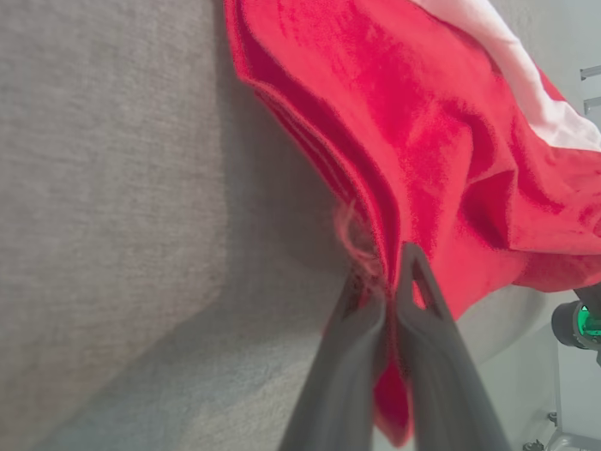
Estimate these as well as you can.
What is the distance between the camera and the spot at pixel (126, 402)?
11 centimetres

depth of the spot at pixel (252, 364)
14 centimetres

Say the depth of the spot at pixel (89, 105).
10 centimetres

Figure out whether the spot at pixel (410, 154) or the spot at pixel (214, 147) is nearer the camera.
the spot at pixel (214, 147)

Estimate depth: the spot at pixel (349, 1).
14 centimetres

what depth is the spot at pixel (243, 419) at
14 centimetres

